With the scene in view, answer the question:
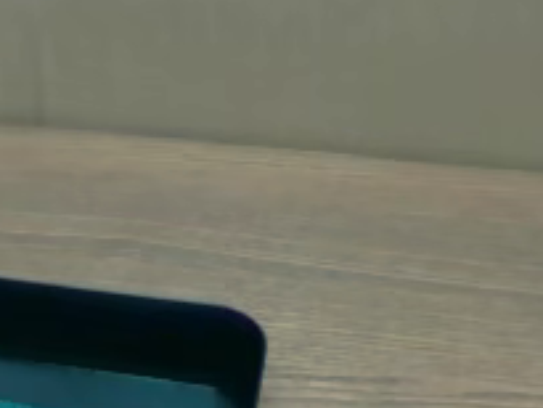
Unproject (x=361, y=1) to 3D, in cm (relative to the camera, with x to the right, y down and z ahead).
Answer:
(5.8, -13.2, 56.1)

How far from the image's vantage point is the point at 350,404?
1.279 ft

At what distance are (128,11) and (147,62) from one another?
0.122 feet

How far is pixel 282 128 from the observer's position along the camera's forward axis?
61.1 centimetres

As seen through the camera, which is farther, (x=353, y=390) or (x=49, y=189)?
(x=49, y=189)

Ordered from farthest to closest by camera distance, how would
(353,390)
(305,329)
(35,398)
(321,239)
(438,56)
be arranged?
(438,56), (321,239), (305,329), (353,390), (35,398)

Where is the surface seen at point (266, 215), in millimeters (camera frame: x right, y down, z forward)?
(-4, 7, 537)

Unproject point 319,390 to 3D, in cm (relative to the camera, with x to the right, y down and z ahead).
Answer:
(2.1, 8.5, 39.5)

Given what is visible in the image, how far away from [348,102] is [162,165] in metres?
0.135

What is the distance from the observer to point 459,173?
2.014ft

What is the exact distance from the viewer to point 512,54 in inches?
22.59

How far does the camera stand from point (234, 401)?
37.4 cm

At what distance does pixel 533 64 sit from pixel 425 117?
0.257ft

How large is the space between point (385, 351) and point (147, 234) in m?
0.160

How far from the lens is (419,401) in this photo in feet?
1.293

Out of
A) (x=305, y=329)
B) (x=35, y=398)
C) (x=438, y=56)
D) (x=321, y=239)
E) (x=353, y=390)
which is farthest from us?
(x=438, y=56)

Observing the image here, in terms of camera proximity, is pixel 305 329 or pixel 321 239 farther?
pixel 321 239

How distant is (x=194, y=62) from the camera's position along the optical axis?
58.9 centimetres

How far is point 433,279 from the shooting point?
0.488 m

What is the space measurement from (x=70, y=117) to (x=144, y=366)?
0.928 feet

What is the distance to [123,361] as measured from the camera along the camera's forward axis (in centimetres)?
38.5

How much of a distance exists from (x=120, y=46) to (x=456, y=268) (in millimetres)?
270
